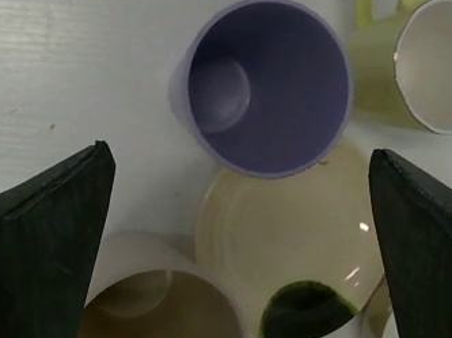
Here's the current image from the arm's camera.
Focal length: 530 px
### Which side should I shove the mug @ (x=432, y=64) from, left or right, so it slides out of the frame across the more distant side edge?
Right.

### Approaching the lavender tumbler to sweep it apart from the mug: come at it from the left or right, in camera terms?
Right.

